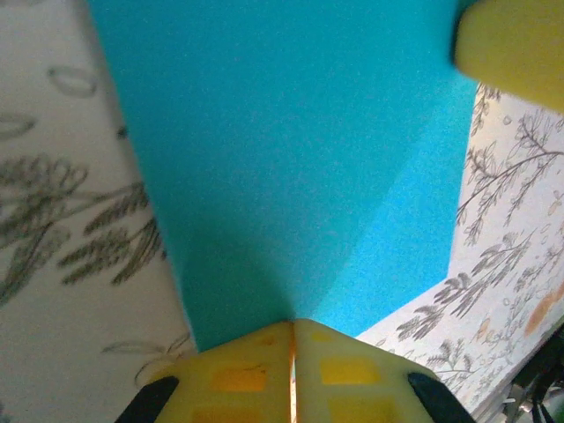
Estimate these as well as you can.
I wonder if the spot at (x=161, y=25) is further away from the camera than the spot at (x=190, y=337).
1. Yes 2. No
2.
I wonder if the spot at (x=243, y=278) is further away from the camera than the spot at (x=547, y=385).
1. Yes 2. No
2.
I wonder if the spot at (x=367, y=281) is further away from the camera than the spot at (x=81, y=372).
1. Yes 2. No
1.
how far away is the spot at (x=289, y=229) from the camera in this shot
1. 3.1 in 2. 2.2 in
1.
